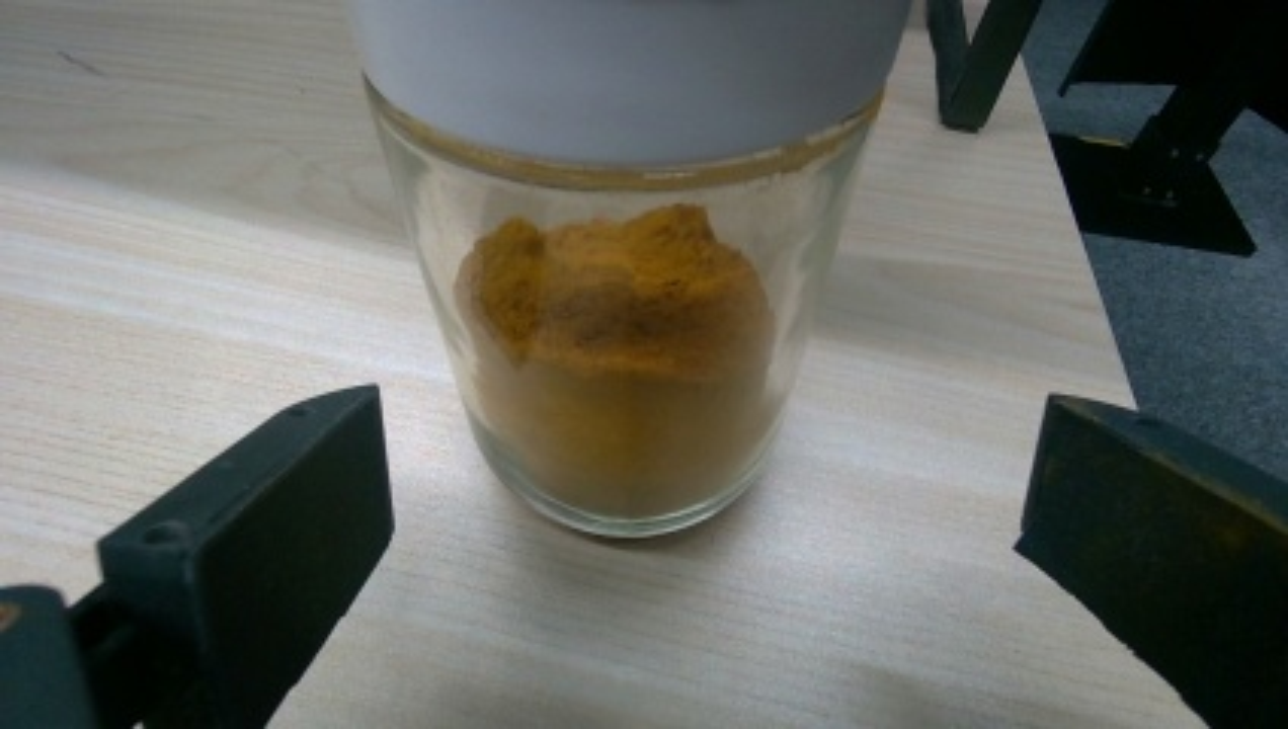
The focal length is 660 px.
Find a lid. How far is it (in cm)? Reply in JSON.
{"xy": [578, 83], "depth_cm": 5.3}
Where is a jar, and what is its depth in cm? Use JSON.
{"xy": [624, 138], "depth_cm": 5.6}
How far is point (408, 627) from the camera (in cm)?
11.3
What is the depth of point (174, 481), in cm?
13.0
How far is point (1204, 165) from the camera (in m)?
1.21
